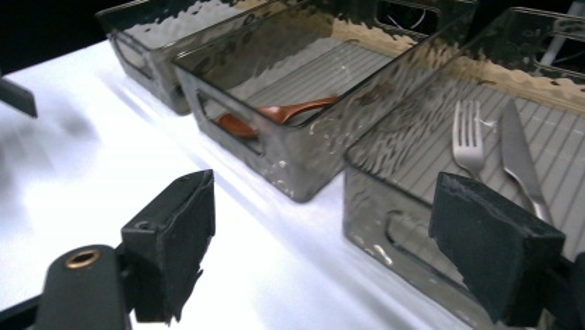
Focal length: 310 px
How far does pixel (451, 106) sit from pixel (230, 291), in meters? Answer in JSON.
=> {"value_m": 0.252}
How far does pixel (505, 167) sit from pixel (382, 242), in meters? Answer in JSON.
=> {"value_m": 0.137}
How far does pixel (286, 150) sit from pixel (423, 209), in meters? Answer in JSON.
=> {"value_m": 0.092}
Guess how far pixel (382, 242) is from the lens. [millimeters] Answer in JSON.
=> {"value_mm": 180}
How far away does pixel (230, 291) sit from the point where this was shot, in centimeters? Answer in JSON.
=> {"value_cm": 19.2}
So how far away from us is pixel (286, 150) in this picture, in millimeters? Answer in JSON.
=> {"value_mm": 199}
